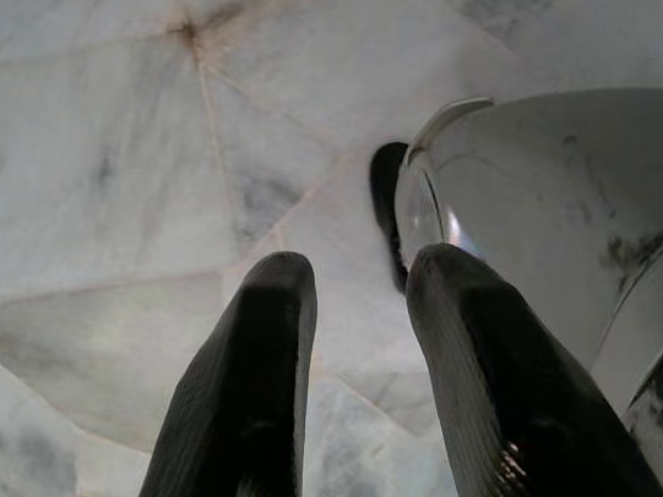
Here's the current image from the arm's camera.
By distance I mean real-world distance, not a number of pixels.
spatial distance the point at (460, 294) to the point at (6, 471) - 905 mm
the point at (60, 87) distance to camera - 662 mm
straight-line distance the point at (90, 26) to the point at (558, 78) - 611 mm
